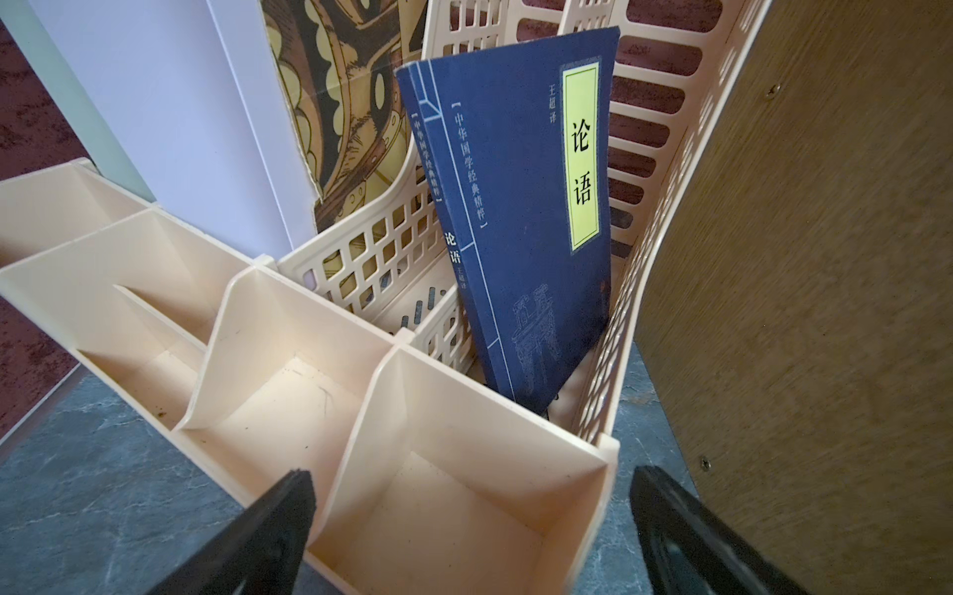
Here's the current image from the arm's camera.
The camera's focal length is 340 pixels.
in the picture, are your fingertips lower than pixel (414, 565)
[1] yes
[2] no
2
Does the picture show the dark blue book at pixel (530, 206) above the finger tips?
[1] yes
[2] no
1
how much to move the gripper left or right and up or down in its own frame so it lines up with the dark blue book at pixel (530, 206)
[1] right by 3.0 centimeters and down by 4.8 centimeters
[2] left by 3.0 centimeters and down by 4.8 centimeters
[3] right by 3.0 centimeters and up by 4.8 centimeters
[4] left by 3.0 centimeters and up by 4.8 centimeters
3
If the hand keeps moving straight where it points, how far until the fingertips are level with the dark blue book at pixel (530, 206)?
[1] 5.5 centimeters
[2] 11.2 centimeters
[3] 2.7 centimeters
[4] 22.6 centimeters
2
